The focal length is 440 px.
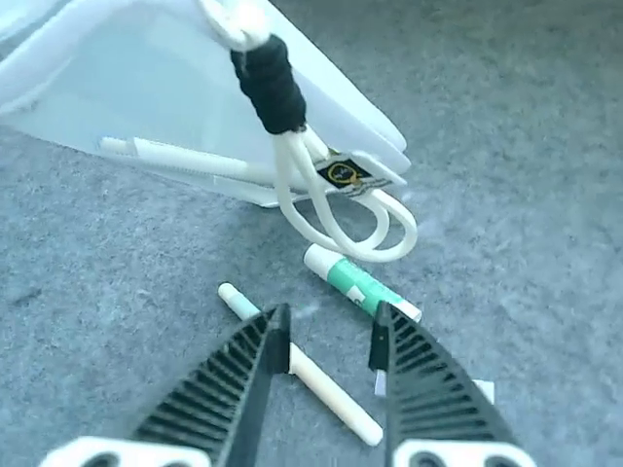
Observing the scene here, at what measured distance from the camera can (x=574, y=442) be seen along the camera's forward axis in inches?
8.44

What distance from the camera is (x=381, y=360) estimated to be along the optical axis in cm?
11.5

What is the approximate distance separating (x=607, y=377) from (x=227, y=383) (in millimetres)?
214

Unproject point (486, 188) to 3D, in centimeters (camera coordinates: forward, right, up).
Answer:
(29.5, 10.9, 3.1)

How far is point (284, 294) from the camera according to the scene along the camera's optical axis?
29.6cm

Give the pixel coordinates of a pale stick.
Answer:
[186,161]

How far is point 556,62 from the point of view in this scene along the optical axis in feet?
1.087

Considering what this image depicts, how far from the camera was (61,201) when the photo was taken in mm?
401

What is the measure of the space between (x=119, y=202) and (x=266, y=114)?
11.46 inches

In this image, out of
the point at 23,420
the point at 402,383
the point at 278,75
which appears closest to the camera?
the point at 402,383

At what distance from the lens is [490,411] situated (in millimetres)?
86

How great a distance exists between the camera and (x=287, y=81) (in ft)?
0.431

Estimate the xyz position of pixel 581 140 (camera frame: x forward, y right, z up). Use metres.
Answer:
(0.294, 0.172, 0.062)

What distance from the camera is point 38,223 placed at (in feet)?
1.300

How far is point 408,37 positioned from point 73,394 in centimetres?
38.5

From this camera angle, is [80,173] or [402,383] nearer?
[402,383]

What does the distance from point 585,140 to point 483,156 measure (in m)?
0.065
